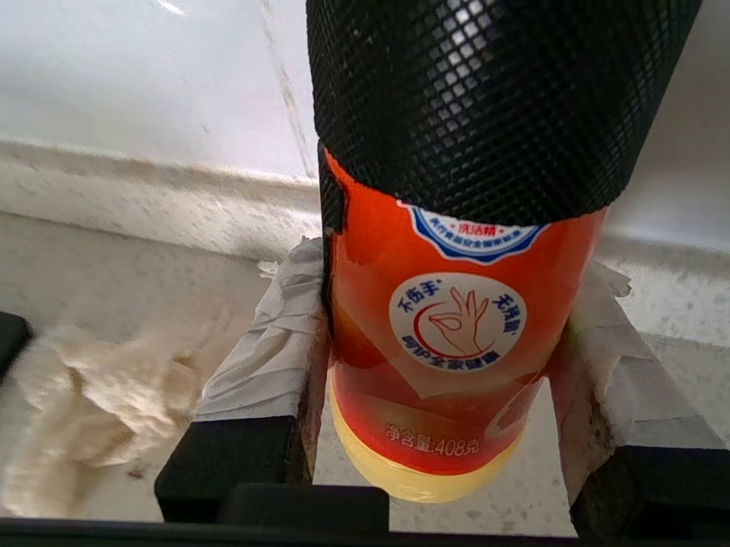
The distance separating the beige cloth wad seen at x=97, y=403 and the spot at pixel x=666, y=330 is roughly 22.1 cm.
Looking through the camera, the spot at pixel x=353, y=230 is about 9.1 cm away.
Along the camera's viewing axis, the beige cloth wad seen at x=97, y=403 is 18.3 cm out.
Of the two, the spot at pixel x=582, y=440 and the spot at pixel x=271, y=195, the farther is the spot at pixel x=271, y=195.
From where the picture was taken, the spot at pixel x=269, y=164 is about 20.5 cm away.
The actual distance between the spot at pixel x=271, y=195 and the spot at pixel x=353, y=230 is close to 12.4 cm.
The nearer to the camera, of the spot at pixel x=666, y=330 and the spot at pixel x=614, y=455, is the spot at pixel x=614, y=455.
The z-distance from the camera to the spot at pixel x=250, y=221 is 21.8 cm.
